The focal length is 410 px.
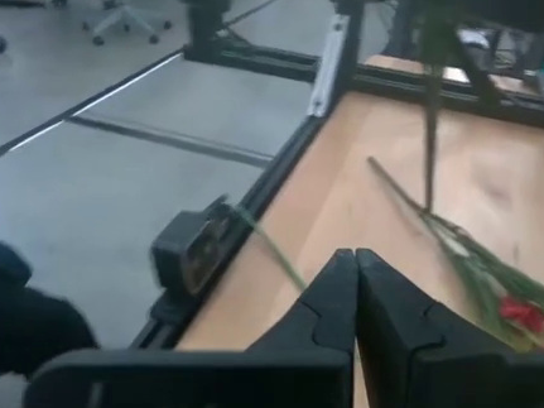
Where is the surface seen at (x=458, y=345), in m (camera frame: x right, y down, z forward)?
(0.028, 0.021, 0.058)

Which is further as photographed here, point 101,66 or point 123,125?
point 101,66

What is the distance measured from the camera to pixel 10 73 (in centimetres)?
257.3

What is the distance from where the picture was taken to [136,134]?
2037 millimetres

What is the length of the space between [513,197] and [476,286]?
153 mm

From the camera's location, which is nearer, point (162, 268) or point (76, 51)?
point (162, 268)

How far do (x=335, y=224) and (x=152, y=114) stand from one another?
2.002 metres

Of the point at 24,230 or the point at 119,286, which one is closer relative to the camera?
the point at 119,286

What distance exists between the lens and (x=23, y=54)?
2.809 metres

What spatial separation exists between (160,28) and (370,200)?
10.906 feet

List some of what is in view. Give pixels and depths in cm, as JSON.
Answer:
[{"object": "thin green stem", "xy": [288, 268], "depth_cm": 33.5}]

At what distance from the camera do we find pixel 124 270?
1.365 m

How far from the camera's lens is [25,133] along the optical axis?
204.1cm

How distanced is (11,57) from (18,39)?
1.122 ft

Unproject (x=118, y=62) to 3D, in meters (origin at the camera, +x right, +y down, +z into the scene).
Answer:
(-0.988, -0.916, 2.757)

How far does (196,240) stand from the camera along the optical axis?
284 millimetres

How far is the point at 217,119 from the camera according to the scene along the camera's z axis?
7.110ft

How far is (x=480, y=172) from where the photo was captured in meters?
0.445
